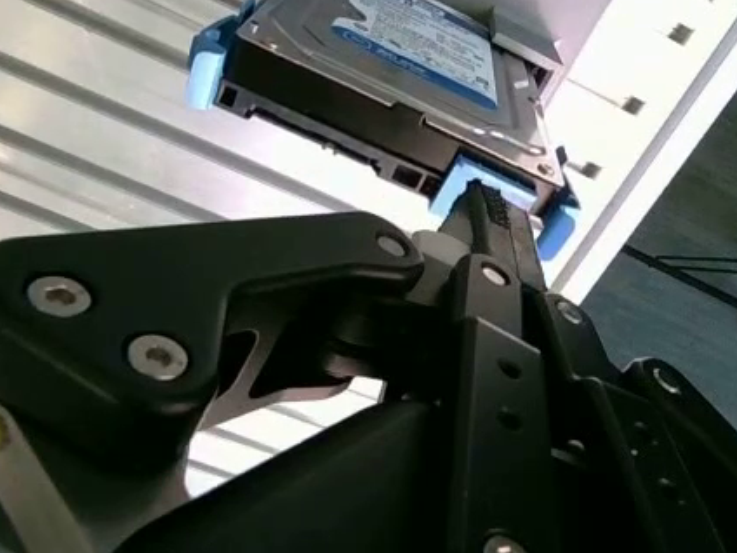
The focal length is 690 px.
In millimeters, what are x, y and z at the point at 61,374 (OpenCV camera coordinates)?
(-30, 10, 71)

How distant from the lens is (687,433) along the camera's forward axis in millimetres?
101

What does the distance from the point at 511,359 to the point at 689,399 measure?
0.119ft

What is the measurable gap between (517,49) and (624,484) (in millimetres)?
239

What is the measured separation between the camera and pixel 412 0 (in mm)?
285

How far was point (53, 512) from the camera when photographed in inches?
2.84

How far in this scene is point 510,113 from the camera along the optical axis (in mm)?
222

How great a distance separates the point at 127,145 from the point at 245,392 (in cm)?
30.9

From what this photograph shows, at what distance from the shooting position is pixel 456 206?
0.515ft

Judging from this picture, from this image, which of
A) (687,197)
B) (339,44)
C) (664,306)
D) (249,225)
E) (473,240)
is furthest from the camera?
(664,306)

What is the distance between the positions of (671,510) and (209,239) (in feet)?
0.225

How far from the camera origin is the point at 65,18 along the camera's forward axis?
34.4cm

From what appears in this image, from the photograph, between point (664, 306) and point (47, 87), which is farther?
point (664, 306)

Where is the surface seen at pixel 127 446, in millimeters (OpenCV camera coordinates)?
(-24, 17, 73)

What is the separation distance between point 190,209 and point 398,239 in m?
0.297

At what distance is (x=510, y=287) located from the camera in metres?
0.118

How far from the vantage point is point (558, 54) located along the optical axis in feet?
1.047

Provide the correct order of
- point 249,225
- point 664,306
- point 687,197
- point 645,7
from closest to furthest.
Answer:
point 249,225 → point 645,7 → point 687,197 → point 664,306

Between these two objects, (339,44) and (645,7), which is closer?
(339,44)

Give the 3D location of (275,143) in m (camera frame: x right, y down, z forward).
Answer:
(-0.048, -0.070, 0.368)

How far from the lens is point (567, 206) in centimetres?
19.7

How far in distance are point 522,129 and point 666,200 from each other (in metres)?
1.142

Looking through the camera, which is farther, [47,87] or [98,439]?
[47,87]
